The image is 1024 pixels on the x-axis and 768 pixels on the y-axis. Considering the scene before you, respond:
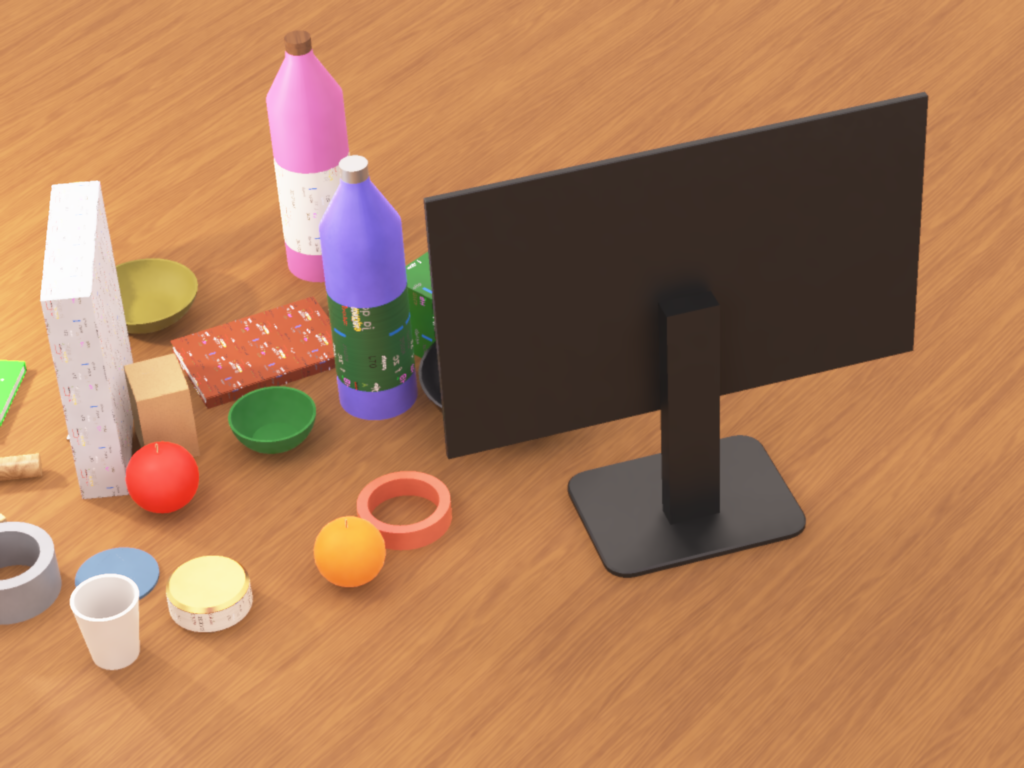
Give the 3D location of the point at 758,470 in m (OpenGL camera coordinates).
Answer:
(0.262, -0.092, -2.664)

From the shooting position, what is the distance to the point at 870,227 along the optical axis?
248.0 cm

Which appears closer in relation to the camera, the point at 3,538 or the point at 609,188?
the point at 609,188

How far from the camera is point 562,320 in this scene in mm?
2435

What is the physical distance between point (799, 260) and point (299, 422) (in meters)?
0.618

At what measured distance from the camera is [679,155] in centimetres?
235.9

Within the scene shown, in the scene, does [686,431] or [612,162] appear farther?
[686,431]

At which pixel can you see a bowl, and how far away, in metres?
(155, 293), 2.982 metres

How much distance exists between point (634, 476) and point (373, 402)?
0.310m

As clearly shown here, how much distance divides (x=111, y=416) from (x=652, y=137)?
2.947 feet

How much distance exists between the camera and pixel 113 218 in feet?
10.243

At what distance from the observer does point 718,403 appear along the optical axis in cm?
252.3

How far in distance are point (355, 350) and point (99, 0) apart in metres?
1.062

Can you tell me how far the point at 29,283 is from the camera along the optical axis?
302.2 cm

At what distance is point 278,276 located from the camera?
118.35 inches

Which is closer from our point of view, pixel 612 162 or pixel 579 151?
pixel 612 162

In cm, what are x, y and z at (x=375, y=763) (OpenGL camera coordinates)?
(-12.9, -36.0, -237.4)

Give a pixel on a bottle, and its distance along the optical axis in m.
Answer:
(367, 297), 2.676 m

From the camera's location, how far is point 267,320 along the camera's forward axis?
9.553ft
